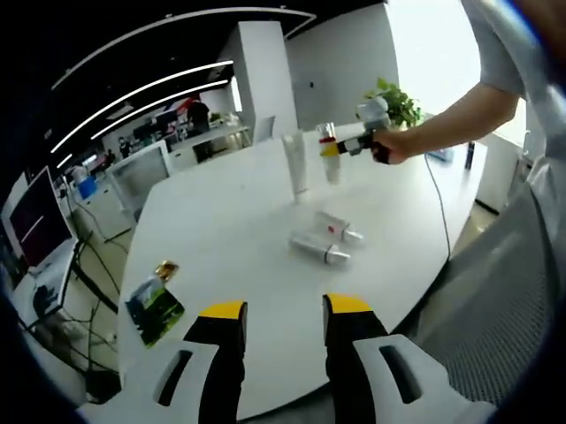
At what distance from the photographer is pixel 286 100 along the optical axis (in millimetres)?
2649

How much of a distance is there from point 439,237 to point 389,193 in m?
0.202

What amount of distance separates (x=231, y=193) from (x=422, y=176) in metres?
0.663

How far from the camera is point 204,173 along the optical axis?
0.853m

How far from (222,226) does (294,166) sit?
0.231 m

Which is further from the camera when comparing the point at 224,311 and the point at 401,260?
the point at 401,260

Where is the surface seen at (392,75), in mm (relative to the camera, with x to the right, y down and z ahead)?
(1377, -1774, 1665)

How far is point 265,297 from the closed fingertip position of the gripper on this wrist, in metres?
0.173

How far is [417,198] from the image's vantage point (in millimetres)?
423

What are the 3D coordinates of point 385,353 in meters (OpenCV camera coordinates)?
(0.039, 0.057, 0.051)

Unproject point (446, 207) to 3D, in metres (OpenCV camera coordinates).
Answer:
(0.429, -0.012, 0.368)

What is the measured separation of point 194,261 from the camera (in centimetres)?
36.0

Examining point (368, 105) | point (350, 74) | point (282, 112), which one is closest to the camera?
point (368, 105)

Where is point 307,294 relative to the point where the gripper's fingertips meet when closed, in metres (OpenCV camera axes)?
(0.035, 0.077, 0.143)

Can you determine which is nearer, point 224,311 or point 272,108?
point 224,311

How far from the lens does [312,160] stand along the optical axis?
75.3 cm

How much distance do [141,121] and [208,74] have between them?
241.7cm

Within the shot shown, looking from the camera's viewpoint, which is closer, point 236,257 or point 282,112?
point 236,257

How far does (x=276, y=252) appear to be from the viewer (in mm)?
354

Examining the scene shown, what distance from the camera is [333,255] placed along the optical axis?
296 mm

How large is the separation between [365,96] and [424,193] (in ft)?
2.671

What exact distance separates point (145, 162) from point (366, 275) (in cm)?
122.4

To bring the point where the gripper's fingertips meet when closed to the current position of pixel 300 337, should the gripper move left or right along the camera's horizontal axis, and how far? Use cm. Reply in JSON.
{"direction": "right", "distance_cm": 2.1}

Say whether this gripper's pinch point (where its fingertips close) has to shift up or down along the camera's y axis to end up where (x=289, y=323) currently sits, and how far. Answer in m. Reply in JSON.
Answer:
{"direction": "down", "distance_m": 0.107}

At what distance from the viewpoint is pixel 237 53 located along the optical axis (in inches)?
83.55

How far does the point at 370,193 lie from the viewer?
0.479 m

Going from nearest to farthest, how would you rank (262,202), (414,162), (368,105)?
(368,105), (262,202), (414,162)
